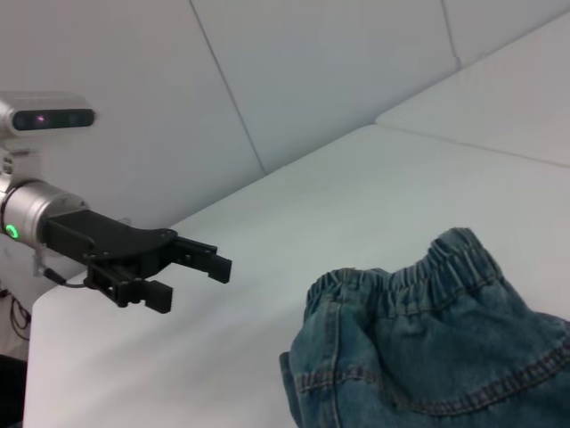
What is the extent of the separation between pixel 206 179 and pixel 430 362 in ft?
1.885

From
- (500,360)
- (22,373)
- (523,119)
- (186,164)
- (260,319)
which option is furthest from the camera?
(22,373)

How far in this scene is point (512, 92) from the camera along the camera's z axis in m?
0.782

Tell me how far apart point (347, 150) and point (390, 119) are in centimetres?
10.5

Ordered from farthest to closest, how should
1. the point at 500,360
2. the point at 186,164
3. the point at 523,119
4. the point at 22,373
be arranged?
the point at 22,373, the point at 186,164, the point at 523,119, the point at 500,360

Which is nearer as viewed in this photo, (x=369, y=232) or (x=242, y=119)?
(x=369, y=232)

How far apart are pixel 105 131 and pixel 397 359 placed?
0.582m

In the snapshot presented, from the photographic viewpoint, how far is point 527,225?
49.2cm

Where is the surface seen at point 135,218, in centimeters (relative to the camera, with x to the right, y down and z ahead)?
(-24.4, 0.5, 85.0)

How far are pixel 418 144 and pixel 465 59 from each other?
302mm

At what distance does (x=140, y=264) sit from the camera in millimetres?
443

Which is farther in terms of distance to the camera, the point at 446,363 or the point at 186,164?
the point at 186,164

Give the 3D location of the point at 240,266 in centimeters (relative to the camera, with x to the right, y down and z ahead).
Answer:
(-6.0, 6.1, 64.8)

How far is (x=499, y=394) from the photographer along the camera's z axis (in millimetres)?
337

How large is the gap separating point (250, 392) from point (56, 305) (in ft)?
1.410

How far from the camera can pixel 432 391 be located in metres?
0.356

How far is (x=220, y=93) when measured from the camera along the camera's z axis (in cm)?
83.0

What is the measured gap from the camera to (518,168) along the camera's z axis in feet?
1.927

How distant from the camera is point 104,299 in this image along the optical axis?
0.719 metres

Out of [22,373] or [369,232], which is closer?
[369,232]

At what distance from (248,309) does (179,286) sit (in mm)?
141

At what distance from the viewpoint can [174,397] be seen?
0.483 metres

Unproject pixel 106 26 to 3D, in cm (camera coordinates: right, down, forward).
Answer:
(-25.2, -25.8, 74.4)
